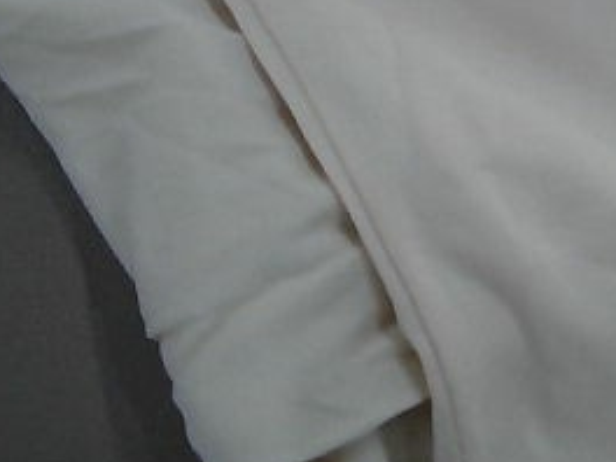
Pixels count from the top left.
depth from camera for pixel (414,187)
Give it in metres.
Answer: Roughly 0.200m.
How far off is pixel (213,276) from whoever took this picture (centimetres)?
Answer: 19.5cm from the camera.
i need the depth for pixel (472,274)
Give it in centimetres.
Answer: Pixel (472,274) sits about 19.5cm away.
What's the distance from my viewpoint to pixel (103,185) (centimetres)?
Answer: The depth is 20.4cm.
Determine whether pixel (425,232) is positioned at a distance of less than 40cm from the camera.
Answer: yes
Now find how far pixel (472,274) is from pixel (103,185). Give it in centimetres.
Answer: My estimate is 6.9cm.
